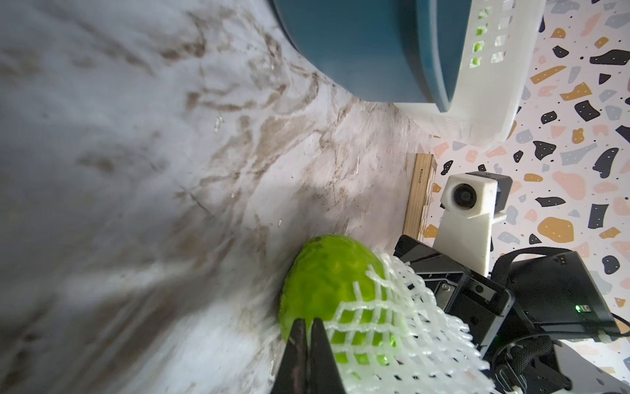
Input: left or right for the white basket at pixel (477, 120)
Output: Right
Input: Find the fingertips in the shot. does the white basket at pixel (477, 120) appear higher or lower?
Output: Higher
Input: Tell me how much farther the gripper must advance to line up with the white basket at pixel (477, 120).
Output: 126 mm
